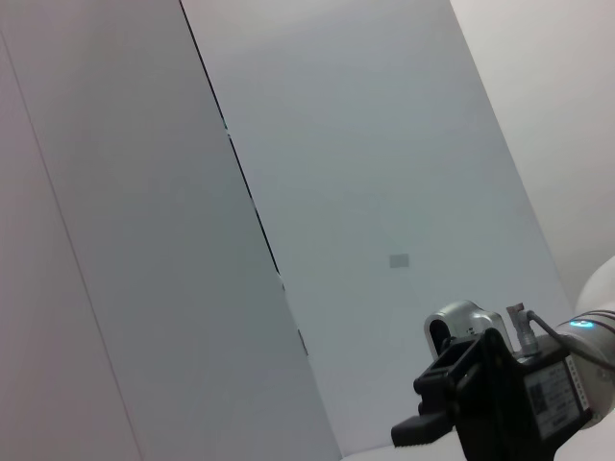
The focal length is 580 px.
Input: In this image, is the point at <506, 248> over 70 inches away from the camera?
Output: no
Input: For this image, determine the depth of the point at <395, 332>. Give it in inches.
Output: around 35.6 inches
Input: Report the point-to-point distance between the point at <506, 248> and the point at <249, 310>. Give it in inches.
Output: around 15.0 inches
Input: Find the depth of the point at <333, 14>. Give it in inches.
Output: around 36.1 inches
Input: Could you estimate how far the point at <221, 295> is from the camera (inches)?
Output: around 31.9 inches
Input: Which is closer to the camera if you compare the point at <191, 377> and the point at <373, 206>?
Output: the point at <191, 377>
Input: Guess how far the point at <249, 310> is from the lens. Give it in inches.
Output: around 33.8 inches
